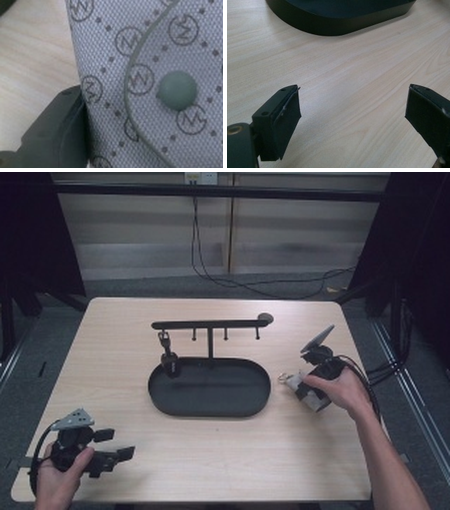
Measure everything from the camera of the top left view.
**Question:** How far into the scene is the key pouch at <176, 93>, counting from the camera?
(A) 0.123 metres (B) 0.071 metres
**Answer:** (B)

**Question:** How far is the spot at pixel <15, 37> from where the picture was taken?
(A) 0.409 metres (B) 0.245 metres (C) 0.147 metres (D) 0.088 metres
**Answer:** (C)

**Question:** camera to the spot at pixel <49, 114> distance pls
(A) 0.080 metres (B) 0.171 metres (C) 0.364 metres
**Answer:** (A)

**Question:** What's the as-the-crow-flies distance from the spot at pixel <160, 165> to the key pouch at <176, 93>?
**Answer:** 0.021 metres

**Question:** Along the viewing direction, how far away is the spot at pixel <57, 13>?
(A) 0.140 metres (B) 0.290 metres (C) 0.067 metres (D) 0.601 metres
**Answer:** (A)

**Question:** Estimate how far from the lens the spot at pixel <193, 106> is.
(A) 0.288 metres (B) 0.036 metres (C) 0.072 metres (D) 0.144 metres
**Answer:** (C)

